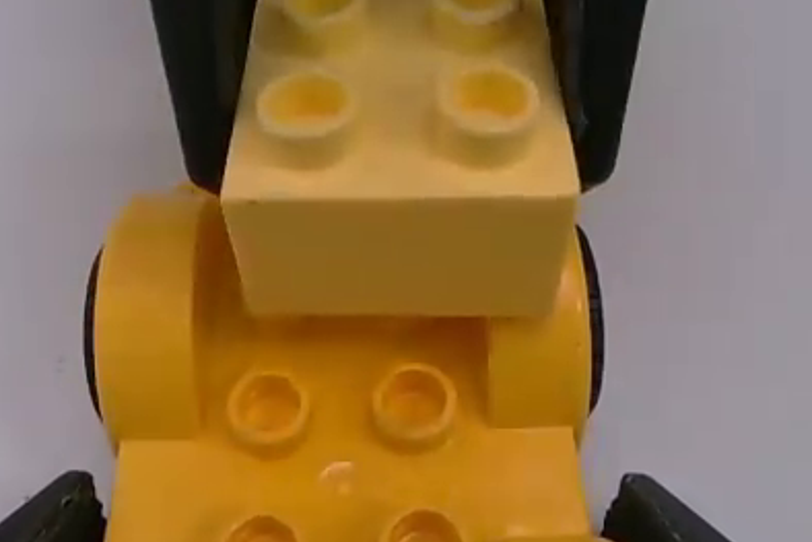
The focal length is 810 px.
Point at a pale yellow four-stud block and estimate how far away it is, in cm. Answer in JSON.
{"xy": [400, 172], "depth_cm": 7.6}
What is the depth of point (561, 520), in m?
0.081
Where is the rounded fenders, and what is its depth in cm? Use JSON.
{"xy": [147, 328], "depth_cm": 9.0}
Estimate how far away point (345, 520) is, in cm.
8.3
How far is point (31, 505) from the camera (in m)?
0.085
